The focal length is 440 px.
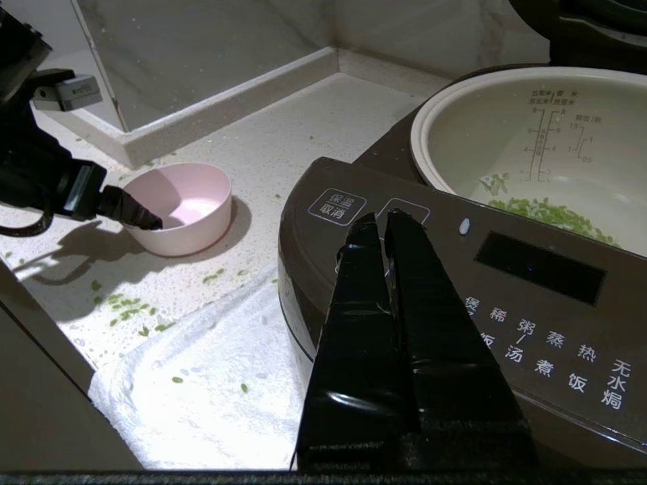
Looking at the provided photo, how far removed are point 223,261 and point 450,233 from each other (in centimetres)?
31.9

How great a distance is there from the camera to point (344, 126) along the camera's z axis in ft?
2.09

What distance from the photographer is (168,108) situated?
1.943 ft

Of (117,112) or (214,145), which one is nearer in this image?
(117,112)

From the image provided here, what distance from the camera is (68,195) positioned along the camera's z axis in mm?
369

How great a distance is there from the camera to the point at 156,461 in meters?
0.30

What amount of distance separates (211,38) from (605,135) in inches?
19.35

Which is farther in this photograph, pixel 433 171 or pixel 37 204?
pixel 37 204

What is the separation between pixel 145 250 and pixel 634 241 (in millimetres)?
456

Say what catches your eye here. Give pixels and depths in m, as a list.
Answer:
- rice cooker (527, 324): 0.130 m
- pot (602, 162): 0.361 m

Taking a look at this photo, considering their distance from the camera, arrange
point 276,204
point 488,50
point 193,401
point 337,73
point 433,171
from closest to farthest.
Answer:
point 433,171 → point 193,401 → point 276,204 → point 488,50 → point 337,73

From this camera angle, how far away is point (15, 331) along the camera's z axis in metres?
0.57

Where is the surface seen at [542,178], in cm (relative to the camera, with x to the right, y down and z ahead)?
(19.8, -5.7, 38.1)

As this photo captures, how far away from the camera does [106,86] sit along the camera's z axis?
0.53 metres

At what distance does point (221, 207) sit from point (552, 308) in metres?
0.36

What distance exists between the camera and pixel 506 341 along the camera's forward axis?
12.8 centimetres

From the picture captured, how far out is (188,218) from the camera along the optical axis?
0.50 m

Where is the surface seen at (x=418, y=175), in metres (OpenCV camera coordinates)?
(0.054, -0.038, 0.246)
